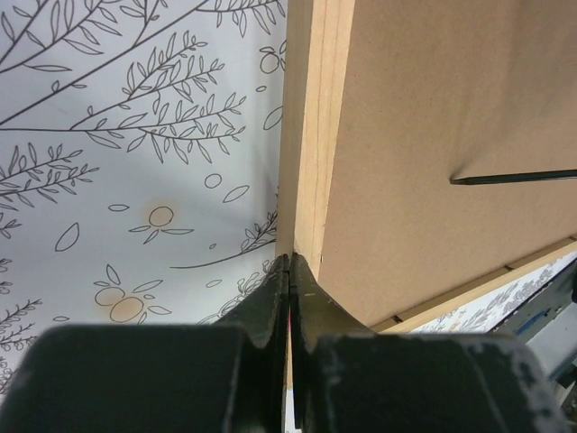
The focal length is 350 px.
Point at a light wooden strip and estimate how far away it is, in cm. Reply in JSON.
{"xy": [319, 24], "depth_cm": 11.0}
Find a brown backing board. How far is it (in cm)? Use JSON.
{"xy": [462, 87], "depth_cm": 16.3}
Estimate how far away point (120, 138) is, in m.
0.107
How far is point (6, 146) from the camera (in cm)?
9.4
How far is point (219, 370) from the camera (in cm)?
3.2
